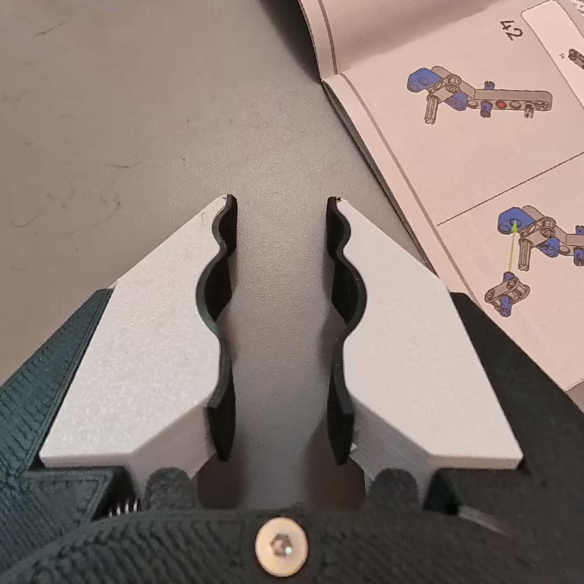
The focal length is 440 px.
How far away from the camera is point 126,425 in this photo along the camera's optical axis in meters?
0.069

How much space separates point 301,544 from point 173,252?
0.224ft

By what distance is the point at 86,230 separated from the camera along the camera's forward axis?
0.485 ft

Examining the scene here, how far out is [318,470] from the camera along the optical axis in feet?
0.463

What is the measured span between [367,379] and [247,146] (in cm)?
10.9

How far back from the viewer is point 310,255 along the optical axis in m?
0.151

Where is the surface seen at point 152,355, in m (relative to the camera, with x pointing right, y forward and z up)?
(-0.025, 0.079, -0.011)

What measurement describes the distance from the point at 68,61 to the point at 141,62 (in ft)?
0.090

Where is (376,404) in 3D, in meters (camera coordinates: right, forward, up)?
(0.013, 0.073, -0.017)

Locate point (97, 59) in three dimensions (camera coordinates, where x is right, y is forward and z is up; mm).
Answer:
(-76, 158, 90)

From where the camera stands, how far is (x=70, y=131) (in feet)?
0.502

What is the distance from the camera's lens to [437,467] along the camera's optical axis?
2.62 inches

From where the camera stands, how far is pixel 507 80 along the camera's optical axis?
0.524 feet

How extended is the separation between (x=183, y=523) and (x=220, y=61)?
15.9cm

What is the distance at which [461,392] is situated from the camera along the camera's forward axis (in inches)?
2.96

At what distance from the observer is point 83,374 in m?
0.076
